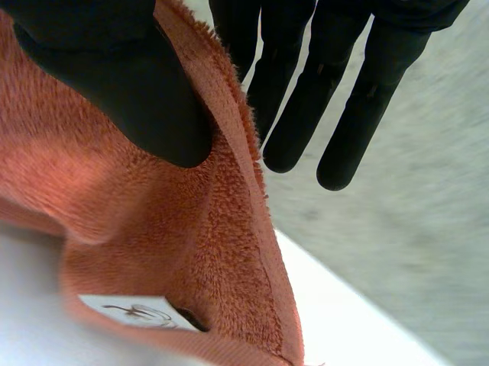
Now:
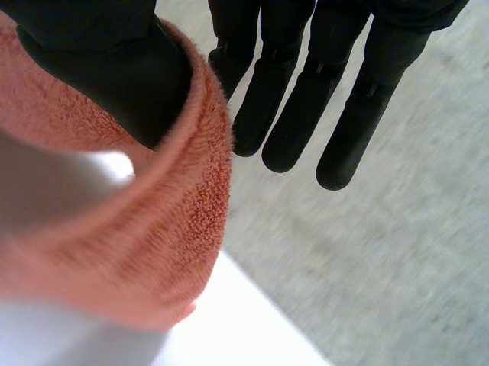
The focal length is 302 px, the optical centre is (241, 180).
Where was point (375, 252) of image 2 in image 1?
[488, 238]
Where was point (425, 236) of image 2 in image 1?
out of view
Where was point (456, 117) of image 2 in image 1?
out of view
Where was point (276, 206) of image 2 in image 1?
[361, 201]
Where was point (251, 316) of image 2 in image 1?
[358, 323]
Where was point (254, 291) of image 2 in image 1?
[351, 293]
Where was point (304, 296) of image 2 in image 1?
[407, 293]
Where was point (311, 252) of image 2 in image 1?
[409, 246]
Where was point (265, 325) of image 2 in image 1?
[374, 331]
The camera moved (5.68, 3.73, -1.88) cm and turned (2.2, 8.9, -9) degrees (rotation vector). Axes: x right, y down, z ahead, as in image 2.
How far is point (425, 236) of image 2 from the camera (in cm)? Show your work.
Same point in image 1: out of view, so can't triangulate
Estimated depth ≈ 54.8 cm
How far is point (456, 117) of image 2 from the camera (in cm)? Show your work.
Same point in image 1: out of view, so can't triangulate
Estimated depth ≈ 53.6 cm
